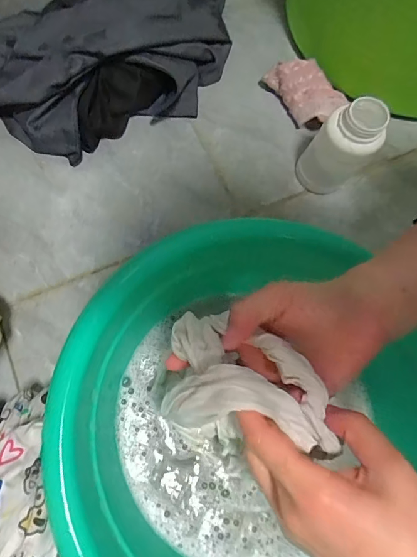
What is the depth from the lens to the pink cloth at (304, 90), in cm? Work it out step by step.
Edges: (277, 63), (327, 119)
Actual size across the view: about 9.8 cm
Apparent size = sqrt((327 - 277)^2 + (119 - 63)^2) = 75 px
Focal length: about 400 px
Distance = focal length * actual size / apparent size = 400 * 9.8 / 75 = 52.3 cm
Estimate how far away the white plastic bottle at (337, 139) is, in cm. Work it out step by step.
Edges: (383, 102), (304, 189)
Actual size across the view: about 13.3 cm
Apparent size = sqrt((383 - 304)^2 + (189 - 102)^2) = 118 px
Distance = focal length * actual size / apparent size = 400 * 13.3 / 118 = 45.1 cm
